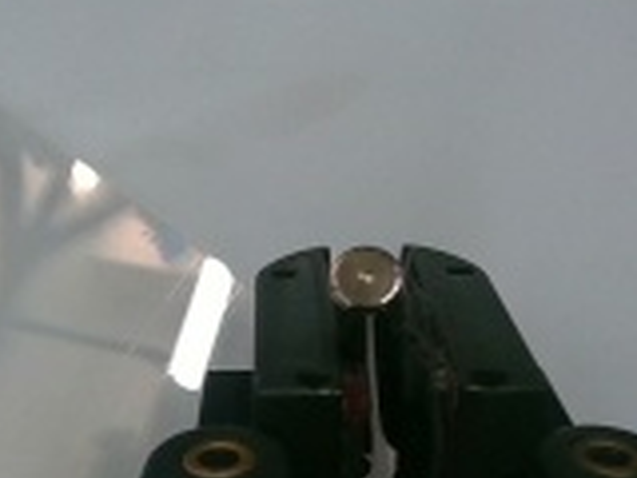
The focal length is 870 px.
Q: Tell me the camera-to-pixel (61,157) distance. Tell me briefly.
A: It's roughly 187 millimeters from the lens.
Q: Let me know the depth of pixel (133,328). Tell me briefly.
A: 162 millimeters or so.
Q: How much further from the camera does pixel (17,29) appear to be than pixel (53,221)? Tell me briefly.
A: About 32 millimeters.
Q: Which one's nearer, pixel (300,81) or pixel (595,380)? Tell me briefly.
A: pixel (595,380)
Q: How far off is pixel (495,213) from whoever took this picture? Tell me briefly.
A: The camera is 165 millimeters from pixel (495,213).
